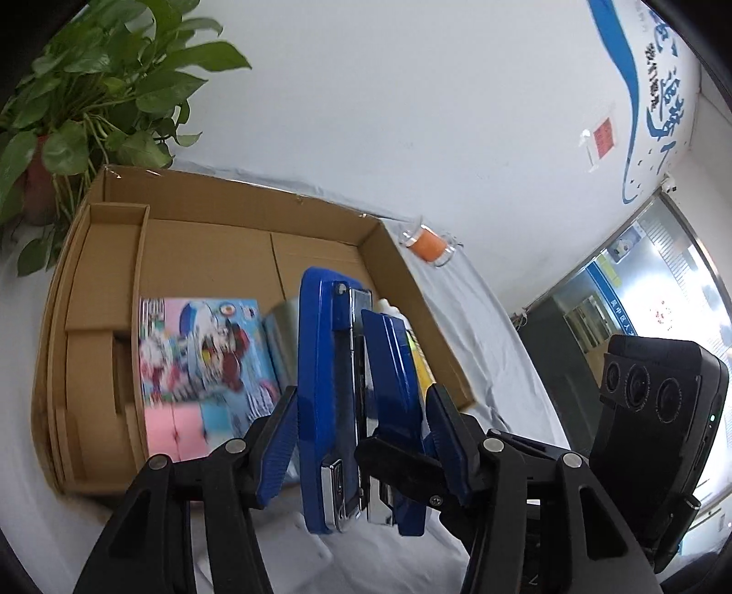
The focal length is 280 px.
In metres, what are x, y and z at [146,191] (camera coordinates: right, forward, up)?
(-0.282, 0.259, 0.151)

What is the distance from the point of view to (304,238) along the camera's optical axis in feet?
1.486

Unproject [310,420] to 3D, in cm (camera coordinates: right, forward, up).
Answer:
(-2.4, 11.8, -5.1)

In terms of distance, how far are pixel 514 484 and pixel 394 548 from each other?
30.2cm

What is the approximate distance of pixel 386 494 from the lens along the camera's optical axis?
0.113m

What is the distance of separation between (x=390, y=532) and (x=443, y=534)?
8.3 cm

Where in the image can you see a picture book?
[201,357]

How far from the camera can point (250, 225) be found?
0.389m

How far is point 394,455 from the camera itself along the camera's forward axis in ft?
0.335

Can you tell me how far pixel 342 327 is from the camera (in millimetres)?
141

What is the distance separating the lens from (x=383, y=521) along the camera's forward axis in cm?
10.9

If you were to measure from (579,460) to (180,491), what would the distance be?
0.117 metres

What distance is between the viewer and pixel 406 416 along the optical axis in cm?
11.2

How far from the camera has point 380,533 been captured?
0.248m

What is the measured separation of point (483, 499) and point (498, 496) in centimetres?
1.1
